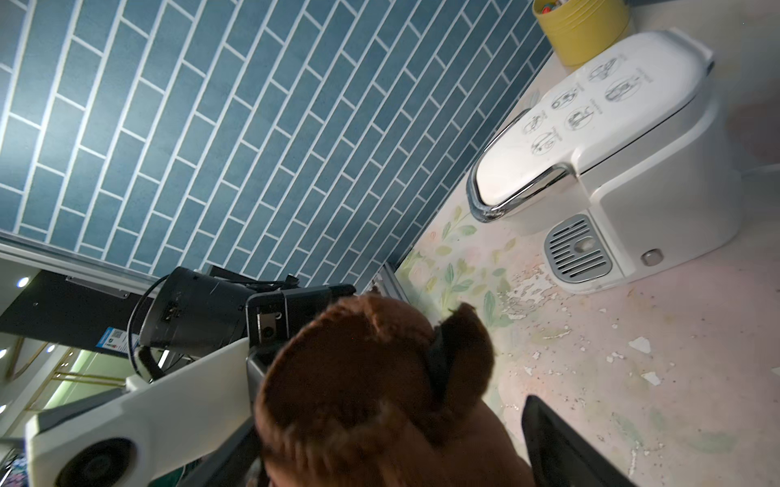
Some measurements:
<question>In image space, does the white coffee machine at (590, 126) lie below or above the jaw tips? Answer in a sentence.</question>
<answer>The white coffee machine at (590, 126) appears above the jaw tips in the frame.</answer>
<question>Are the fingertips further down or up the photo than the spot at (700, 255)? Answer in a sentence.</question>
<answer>The fingertips are further down in the photo.</answer>
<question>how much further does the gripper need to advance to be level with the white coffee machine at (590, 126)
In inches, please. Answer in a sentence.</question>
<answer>The forward distance from the fingertips along the gripper's axis to the white coffee machine at (590, 126) is 7.4 in.</answer>
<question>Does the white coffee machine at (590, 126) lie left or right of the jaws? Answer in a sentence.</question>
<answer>To bring the tool in line with the white coffee machine at (590, 126), nudge it right.</answer>
